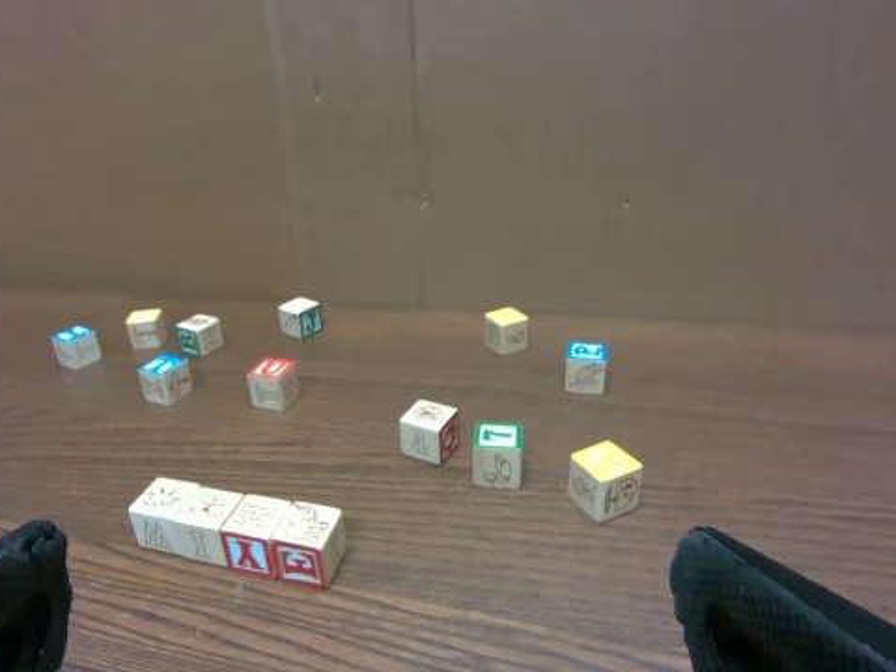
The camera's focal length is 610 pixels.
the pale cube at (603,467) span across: 4 centimeters.
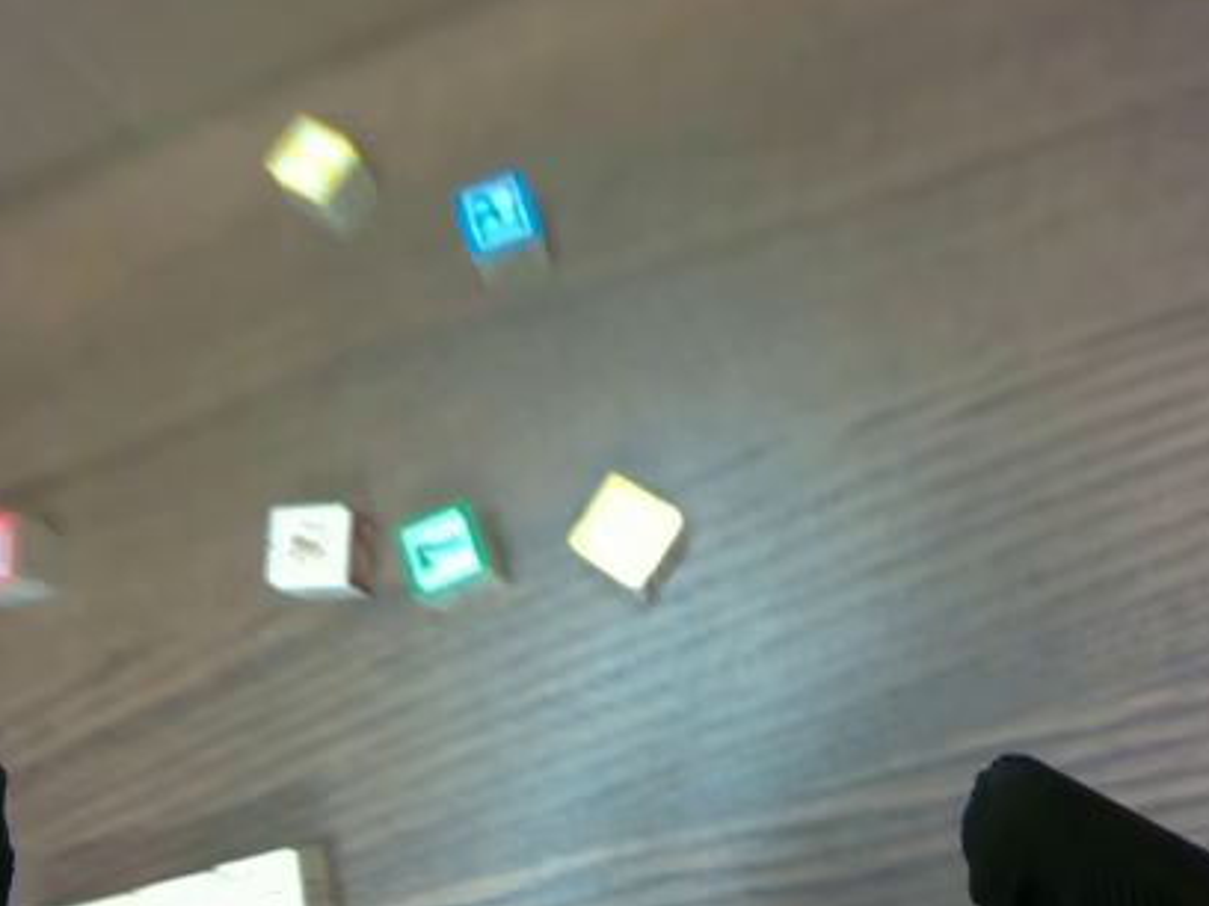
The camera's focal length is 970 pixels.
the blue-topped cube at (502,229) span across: 3 centimeters.
